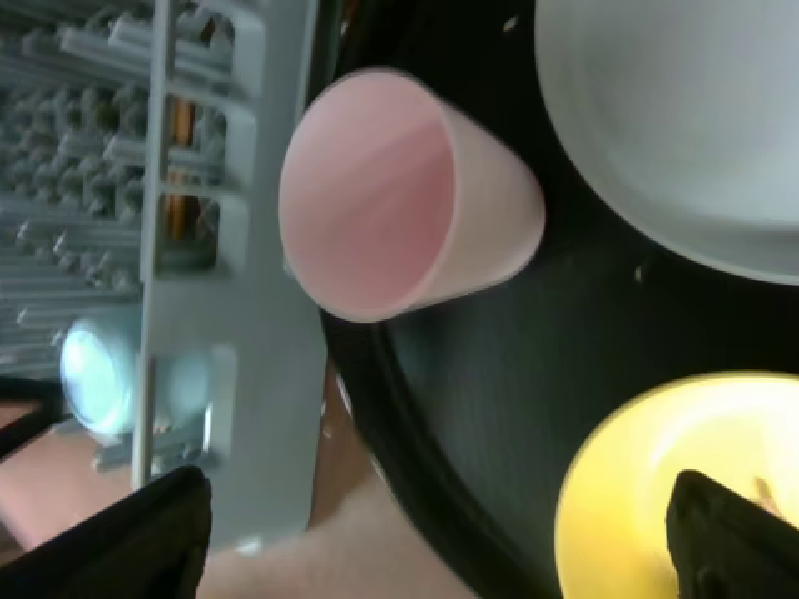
Vertical offset of the pink cup @ (413, 205) w.r.t. gripper axis, gripper frame. No need to be exact.
Answer: The up/down offset of the pink cup @ (413, 205) from the tool axis, in the gripper's own frame, is 15 millimeters up.
